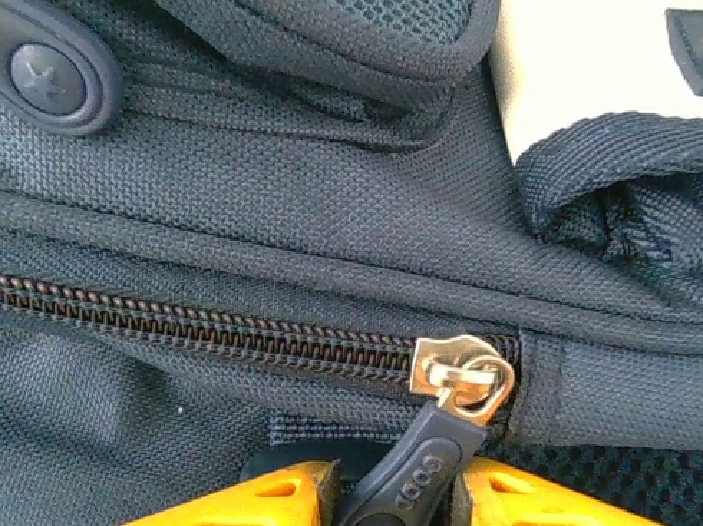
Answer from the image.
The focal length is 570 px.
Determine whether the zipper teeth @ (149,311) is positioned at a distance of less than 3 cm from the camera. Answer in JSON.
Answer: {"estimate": false}
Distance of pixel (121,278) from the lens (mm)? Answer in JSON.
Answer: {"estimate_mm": 83}
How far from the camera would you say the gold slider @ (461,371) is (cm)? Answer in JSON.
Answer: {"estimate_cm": 7.7}
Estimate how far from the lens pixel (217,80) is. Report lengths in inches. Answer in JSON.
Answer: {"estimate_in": 3.2}
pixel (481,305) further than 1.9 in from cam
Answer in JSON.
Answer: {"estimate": true}
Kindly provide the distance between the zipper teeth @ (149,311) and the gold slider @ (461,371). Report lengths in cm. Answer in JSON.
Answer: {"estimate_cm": 4.5}
